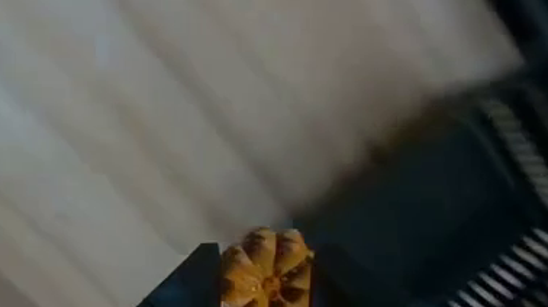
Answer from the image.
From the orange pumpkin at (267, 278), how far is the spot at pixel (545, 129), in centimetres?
17.0
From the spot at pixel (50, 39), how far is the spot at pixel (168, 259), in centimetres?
10.8
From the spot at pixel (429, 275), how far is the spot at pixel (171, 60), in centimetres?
16.5
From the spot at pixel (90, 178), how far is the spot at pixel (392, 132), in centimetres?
14.1
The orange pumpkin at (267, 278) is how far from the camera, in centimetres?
10.2
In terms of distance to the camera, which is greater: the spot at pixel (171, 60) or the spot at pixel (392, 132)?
spot at pixel (392, 132)
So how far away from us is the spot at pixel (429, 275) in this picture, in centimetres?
24.7
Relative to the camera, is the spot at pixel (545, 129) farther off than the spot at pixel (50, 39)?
Yes.
